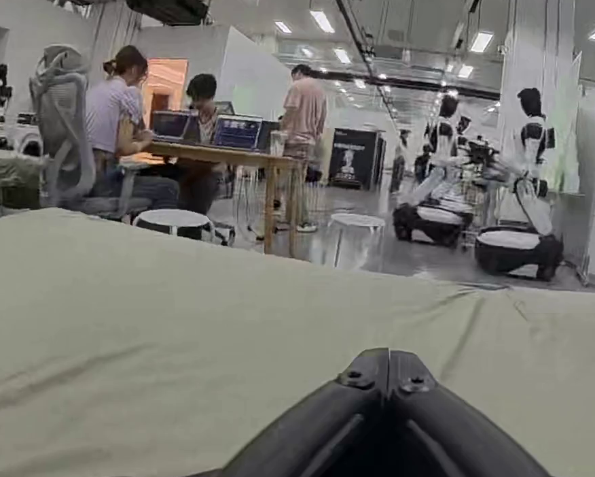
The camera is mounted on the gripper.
Operator: Report the depth value at the point at [365, 345].
A: 1 ft
B: 4 ft
C: 2 ft
Robot: C
Operator: between the point at [248, 234] and the point at [490, 106] which is further from camera
A: the point at [248, 234]
B: the point at [490, 106]
Robot: B
Operator: Which one is deeper in the image, the point at [460, 258] or the point at [382, 52]?
A: the point at [382, 52]
B: the point at [460, 258]
Robot: A
Operator: what depth is the point at [428, 70] at
A: 14 ft
B: 24 ft
Robot: B
Operator: please estimate depth for the point at [310, 298]
(in feet) A rough figure will do.
Robot: 3 ft
